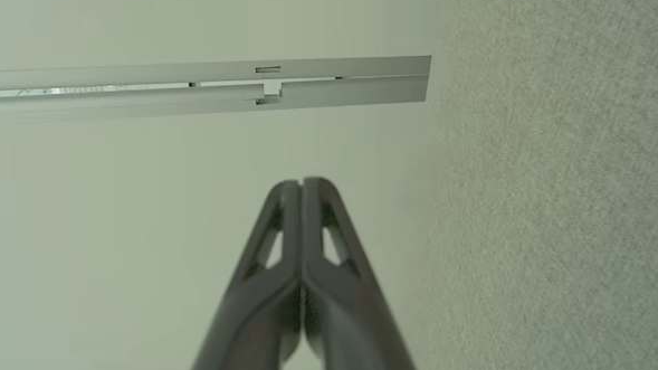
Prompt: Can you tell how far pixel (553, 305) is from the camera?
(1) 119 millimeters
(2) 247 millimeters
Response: 2

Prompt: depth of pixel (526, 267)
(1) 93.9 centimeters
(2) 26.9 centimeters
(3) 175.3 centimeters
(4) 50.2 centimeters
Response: 2

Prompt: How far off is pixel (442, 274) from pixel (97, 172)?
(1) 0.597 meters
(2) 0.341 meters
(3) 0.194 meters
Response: 1

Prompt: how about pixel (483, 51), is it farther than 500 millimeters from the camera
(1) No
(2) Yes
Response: 1

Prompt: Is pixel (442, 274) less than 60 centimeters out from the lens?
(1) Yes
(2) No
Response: 1

